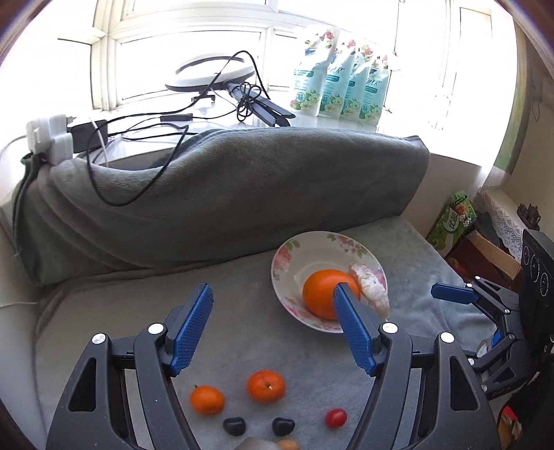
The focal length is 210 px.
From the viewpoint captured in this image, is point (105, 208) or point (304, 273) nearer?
point (105, 208)

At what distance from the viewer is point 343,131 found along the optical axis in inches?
11.32

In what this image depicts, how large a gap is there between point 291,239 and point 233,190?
13.5 cm

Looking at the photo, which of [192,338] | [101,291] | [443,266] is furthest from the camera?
[443,266]

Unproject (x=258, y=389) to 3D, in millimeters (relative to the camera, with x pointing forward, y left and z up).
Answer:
(172, 15, -162)

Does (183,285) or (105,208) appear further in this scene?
(183,285)

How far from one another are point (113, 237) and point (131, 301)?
3.96 inches

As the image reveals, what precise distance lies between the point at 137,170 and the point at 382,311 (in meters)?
0.333

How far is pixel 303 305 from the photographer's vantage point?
271mm

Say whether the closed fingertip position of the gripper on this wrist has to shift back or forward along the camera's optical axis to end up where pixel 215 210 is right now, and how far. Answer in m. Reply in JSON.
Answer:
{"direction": "forward", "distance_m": 0.117}

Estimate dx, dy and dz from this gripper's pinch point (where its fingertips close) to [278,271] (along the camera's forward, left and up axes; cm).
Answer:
(16.4, -0.9, -2.3)

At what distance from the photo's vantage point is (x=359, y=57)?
35.0 cm

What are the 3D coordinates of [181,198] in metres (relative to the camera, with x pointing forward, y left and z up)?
(0.217, 0.100, 0.034)

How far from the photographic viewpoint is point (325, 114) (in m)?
0.434

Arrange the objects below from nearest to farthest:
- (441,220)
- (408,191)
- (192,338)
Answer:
1. (192,338)
2. (408,191)
3. (441,220)

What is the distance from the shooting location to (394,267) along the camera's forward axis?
348 mm

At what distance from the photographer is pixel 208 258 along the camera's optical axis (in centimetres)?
31.4

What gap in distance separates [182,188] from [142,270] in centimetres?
16.9

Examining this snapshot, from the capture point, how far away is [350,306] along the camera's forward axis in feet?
0.302

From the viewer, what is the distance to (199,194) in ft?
0.742

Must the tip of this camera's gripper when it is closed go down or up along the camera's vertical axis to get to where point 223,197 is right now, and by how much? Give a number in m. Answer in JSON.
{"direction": "up", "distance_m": 0.073}

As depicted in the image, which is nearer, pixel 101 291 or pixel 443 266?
pixel 101 291

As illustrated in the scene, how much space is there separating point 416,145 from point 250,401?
1.709 ft

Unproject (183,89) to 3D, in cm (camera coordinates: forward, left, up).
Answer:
(36.5, 19.7, 31.2)

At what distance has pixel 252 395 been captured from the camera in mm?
171

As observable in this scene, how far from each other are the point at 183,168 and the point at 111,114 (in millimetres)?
701

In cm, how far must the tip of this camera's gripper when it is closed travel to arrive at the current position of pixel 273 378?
13.2
